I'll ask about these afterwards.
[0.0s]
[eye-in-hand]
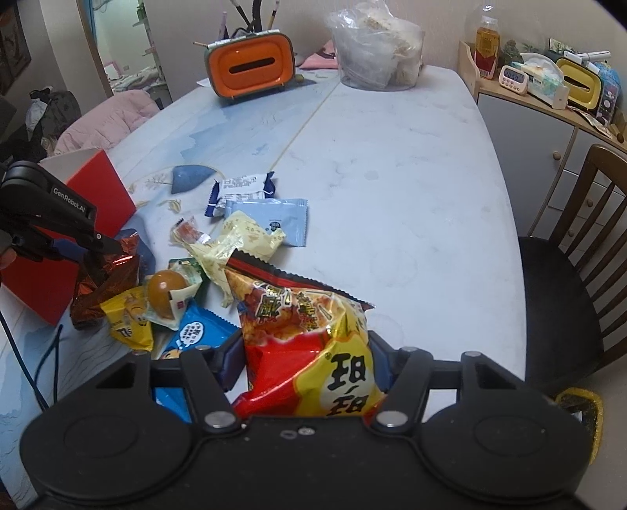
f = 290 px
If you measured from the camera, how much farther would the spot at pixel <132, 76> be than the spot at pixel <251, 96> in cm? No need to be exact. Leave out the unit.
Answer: 230
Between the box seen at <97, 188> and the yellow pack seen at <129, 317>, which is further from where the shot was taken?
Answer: box
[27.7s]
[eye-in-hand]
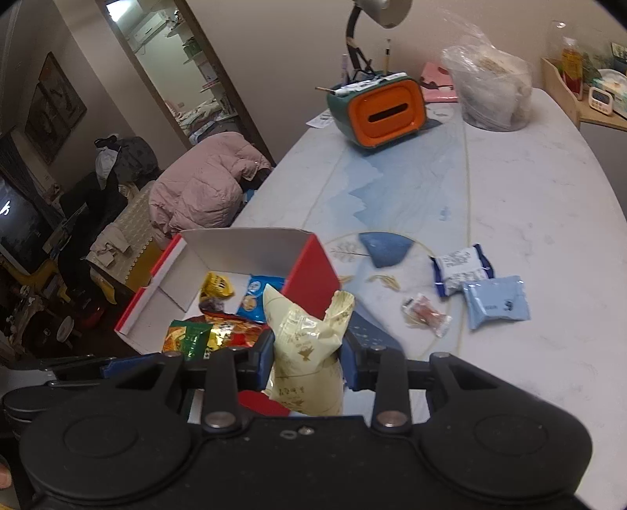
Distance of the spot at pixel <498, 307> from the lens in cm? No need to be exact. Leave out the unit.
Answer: 28
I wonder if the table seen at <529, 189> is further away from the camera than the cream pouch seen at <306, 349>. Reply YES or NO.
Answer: YES
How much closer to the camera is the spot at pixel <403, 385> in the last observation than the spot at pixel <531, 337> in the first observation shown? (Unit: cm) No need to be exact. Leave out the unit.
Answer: 40
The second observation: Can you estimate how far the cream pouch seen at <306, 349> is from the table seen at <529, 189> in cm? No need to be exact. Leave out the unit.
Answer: 49
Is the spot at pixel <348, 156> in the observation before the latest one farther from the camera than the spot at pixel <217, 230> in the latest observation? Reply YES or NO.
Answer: NO
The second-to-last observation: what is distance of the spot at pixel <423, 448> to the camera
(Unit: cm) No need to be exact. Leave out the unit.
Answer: 5
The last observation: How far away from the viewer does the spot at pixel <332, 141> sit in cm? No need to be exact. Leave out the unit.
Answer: 72
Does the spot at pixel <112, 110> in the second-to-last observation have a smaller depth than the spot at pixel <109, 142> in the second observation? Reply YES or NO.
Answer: YES
